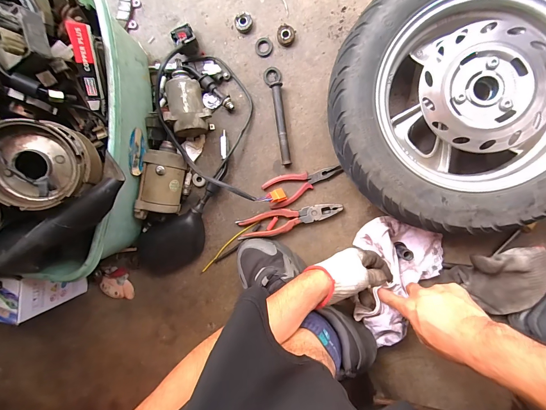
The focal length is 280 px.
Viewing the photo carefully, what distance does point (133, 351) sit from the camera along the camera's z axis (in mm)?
573

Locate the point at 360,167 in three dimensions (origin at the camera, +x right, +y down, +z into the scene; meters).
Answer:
(0.128, -0.056, 0.404)

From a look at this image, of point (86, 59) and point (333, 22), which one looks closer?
point (86, 59)

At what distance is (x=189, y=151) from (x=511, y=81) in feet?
1.630

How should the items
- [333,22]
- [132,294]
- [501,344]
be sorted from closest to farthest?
[501,344], [333,22], [132,294]

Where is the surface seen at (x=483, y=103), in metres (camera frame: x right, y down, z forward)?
(0.281, -0.136, 0.369)

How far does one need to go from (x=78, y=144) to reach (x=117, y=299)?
366mm

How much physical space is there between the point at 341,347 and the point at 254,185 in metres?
0.305

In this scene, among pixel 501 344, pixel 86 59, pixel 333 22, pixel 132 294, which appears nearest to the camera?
pixel 501 344

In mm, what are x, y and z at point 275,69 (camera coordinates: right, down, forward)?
(4, -245, 500)

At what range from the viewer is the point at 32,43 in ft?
1.008

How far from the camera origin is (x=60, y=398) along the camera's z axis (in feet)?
1.910

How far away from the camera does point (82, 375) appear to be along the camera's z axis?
0.580 metres

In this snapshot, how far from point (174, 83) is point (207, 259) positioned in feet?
1.060

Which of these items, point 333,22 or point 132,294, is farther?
point 132,294

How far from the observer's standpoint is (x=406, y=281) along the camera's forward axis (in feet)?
1.509

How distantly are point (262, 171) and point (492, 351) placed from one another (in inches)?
15.84

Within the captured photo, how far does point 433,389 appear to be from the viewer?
50.5cm

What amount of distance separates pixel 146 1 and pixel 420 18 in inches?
19.17

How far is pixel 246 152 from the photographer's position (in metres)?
0.521

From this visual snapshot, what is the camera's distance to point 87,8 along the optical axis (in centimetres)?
38.4

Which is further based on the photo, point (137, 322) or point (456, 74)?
point (137, 322)

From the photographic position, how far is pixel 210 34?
0.512 meters
